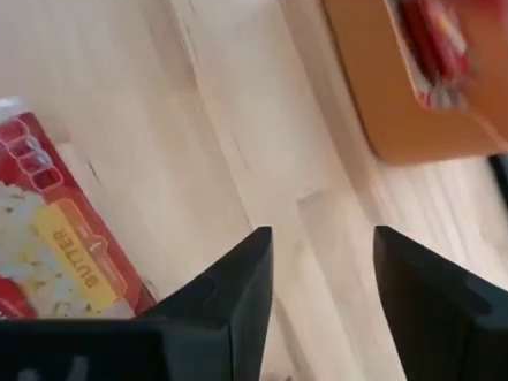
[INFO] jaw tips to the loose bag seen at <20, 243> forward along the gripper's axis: 66 millimetres
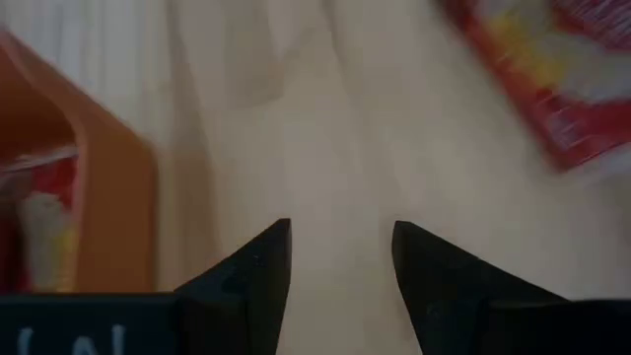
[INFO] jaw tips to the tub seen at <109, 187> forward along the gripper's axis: 72 millimetres
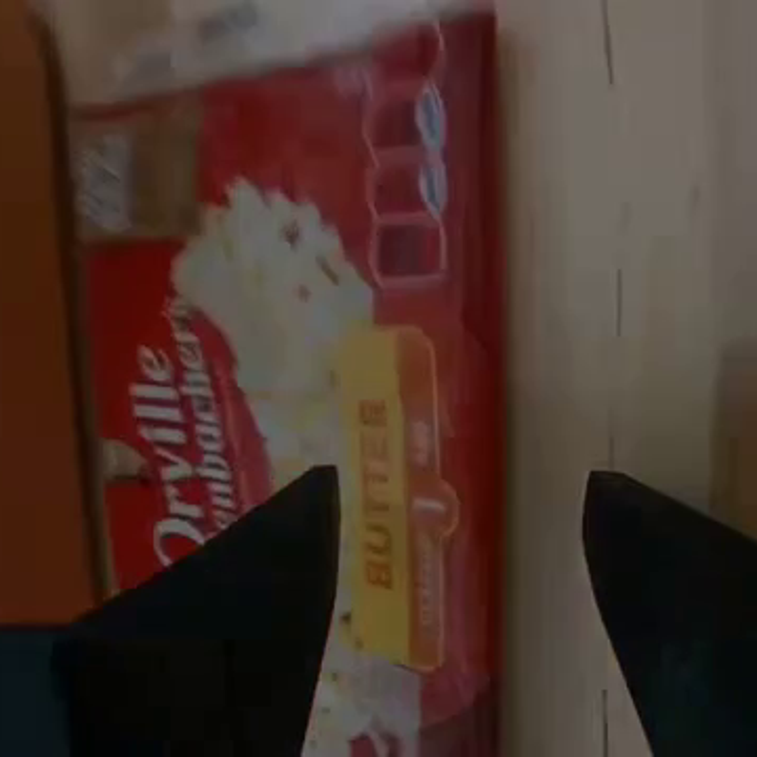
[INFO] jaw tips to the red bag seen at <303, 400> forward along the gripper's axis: 24 millimetres
